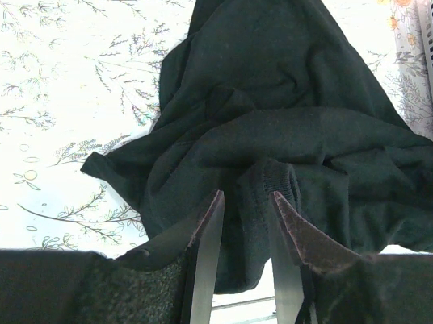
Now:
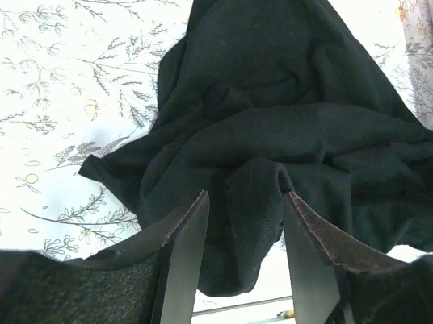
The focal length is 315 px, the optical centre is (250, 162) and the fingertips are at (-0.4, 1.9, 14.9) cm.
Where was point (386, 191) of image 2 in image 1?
[380, 193]
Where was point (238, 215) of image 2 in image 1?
[249, 213]
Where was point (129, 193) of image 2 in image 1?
[134, 191]
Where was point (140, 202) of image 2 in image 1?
[146, 200]
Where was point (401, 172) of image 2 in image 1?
[394, 174]
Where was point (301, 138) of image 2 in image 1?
[303, 140]
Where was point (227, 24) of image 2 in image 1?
[230, 27]
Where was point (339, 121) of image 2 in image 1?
[338, 124]
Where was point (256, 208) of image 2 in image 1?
[267, 206]
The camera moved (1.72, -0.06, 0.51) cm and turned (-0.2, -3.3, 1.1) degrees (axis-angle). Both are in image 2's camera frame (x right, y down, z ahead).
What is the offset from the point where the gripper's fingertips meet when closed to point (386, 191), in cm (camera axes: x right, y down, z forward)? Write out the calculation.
Same point in image 1: (380, 193)
Lens distortion: small
Without the rotation = (380, 193) rotated by (0.2, 3.3, -1.1) degrees = (402, 190)
Parallax in x = 402 − 386 = 16 px
Pixels from centre = 402 − 250 = 152 px
Depth = (focal length × move right − pixels from centre × move ahead) ÷ parallax = (315 × 1.72 − 152 × 0.51) ÷ 16 = (541.8 − 77.52) ÷ 16 = 464.28 ÷ 16 = 29.0 cm
Right of the camera = (x − centre x) × depth ÷ focal length = (386 − 250) × 29.0 ÷ 315 = 12.5 cm
Down from the camera = (y − centre y) × depth ÷ focal length = (191 − 162) × 29.0 ÷ 315 = 2.7 cm
Offset = (right, down, depth) − fingertips = (12.5, 2.7, 29.0) − (-0.4, 1.9, 14.9) = (12.9, 0.8, 14.1) cm
Between the fingers? no
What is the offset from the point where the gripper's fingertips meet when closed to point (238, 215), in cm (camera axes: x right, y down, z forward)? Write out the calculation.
Same point in image 1: (249, 213)
Lens distortion: small
Without the rotation = (249, 213) rotated by (0.2, 3.3, -1.1) degrees = (268, 212)
Parallax in x = 268 − 238 = 30 px
Pixels from centre = 268 − 250 = 18 px
Depth = (focal length × move right − pixels from centre × move ahead) ÷ parallax = (315 × 1.72 − 18 × 0.51) ÷ 30 = (541.8 − 9.18) ÷ 30 = 532.62 ÷ 30 = 17.8 cm
Right of the camera = (x − centre x) × depth ÷ focal length = (238 − 250) × 17.8 ÷ 315 = -0.7 cm
Down from the camera = (y − centre y) × depth ÷ focal length = (215 − 162) × 17.8 ÷ 315 = 3.0 cm
Offset = (right, down, depth) − fingertips = (-0.7, 3.0, 17.8) − (-0.4, 1.9, 14.9) = (-0.3, 1.1, 2.9) cm
Between the fingers? no
